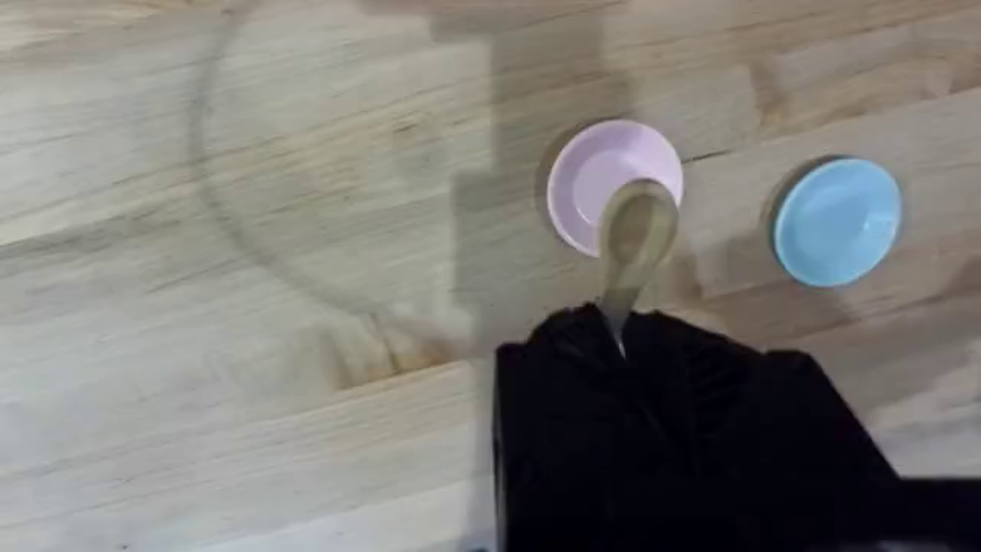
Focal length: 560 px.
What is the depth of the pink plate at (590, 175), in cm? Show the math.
Physical size ≈ 7.7 cm
Edges: (551, 217), (667, 143)
Size in the image = √((667 − 551)² + (217 − 143)²) = 138 px
Depth = focal length × physical size / size in the image = 560 × 7.7 / 138 = 31.2 cm
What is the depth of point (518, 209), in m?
0.329
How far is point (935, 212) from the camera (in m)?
0.355
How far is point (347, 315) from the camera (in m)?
0.340
